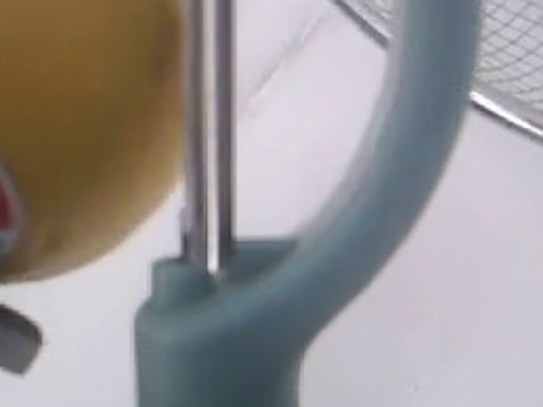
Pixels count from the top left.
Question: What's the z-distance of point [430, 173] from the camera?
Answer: around 10.2 cm

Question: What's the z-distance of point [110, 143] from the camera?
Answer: around 10.4 cm

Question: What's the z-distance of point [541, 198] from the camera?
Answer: around 32.1 cm

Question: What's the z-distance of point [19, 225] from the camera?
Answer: around 10.5 cm

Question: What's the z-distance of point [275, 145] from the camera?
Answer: around 37.0 cm

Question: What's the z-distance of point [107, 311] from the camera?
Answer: around 38.8 cm

